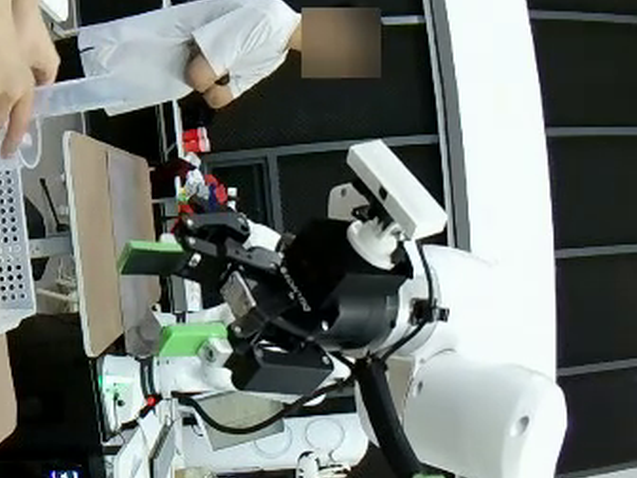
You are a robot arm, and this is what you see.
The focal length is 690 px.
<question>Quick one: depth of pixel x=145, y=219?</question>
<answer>About 249.3 centimetres from the camera.</answer>
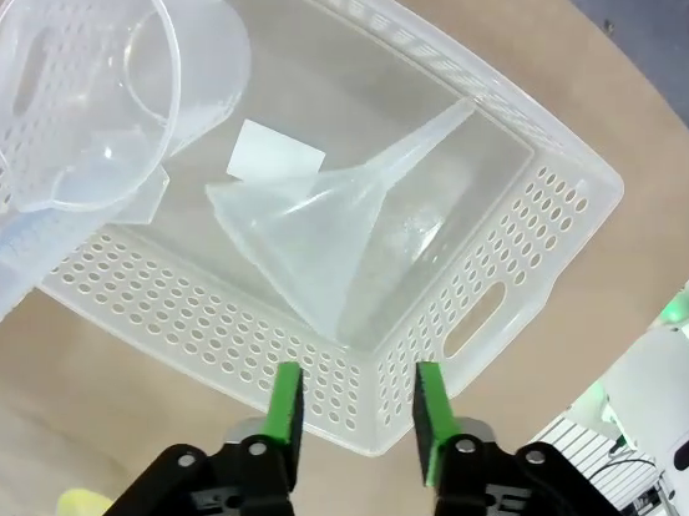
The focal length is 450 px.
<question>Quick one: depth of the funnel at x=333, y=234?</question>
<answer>About 28.2 centimetres from the camera.</answer>
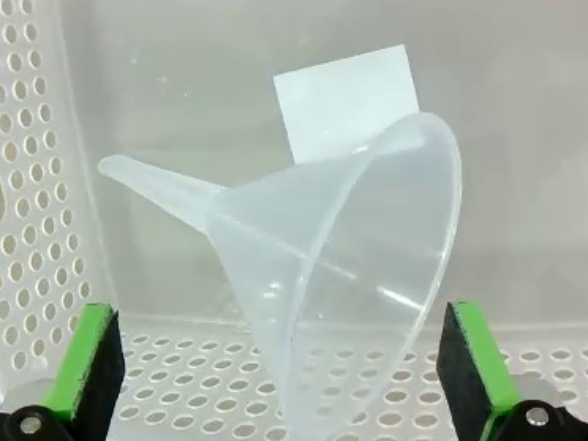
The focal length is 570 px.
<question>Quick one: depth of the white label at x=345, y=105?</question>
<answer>About 20.6 centimetres from the camera.</answer>
